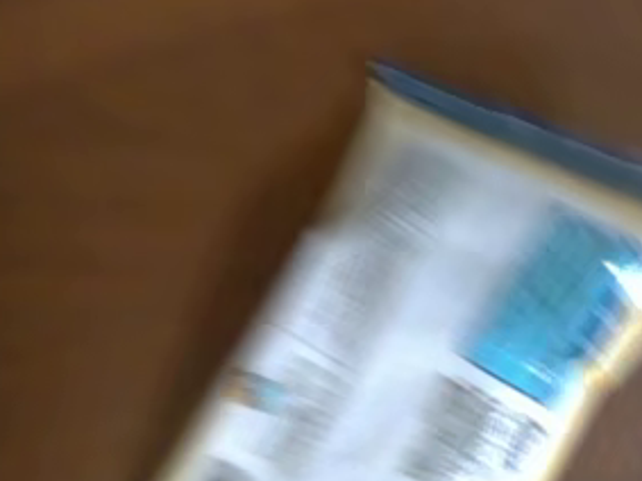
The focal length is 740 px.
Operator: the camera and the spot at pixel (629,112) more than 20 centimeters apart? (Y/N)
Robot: Y
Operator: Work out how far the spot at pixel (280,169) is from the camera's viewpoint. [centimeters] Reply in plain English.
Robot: The z-distance from the camera to the spot at pixel (280,169) is 31.5 centimeters.
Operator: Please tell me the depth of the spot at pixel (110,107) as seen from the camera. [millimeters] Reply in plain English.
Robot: In camera coordinates, the spot at pixel (110,107) has a depth of 322 millimeters.
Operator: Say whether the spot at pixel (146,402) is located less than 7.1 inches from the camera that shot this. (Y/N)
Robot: N
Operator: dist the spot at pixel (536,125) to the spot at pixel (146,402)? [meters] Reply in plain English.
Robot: A string stretched from the spot at pixel (536,125) to the spot at pixel (146,402) would measure 0.201 meters.
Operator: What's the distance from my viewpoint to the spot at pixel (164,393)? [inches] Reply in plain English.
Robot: The spot at pixel (164,393) appears at a camera distance of 12.4 inches.
